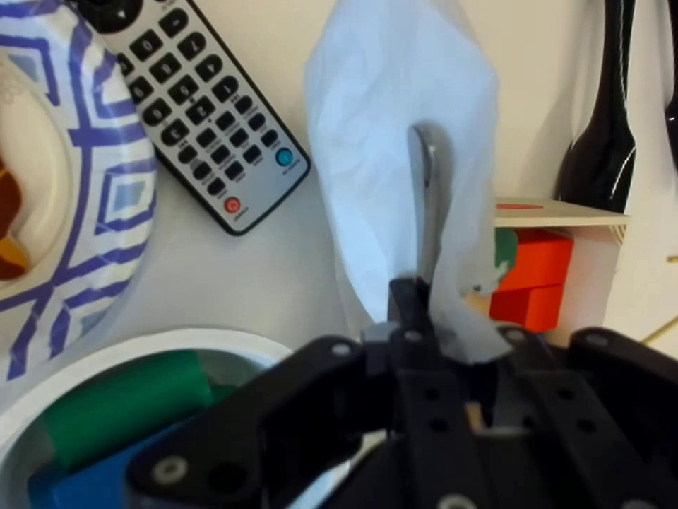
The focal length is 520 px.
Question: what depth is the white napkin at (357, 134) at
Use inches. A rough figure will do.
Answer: Around 7 inches.

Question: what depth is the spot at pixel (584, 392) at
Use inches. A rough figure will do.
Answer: Around 4 inches.

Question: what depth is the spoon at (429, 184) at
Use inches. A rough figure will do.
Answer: Around 6 inches.

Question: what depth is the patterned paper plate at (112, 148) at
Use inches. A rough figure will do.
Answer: Around 8 inches.

